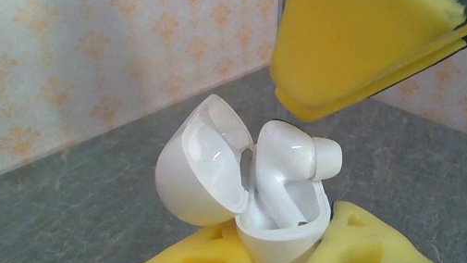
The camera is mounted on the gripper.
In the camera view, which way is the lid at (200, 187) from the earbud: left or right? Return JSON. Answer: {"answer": "left"}
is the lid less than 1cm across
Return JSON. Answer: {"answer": false}
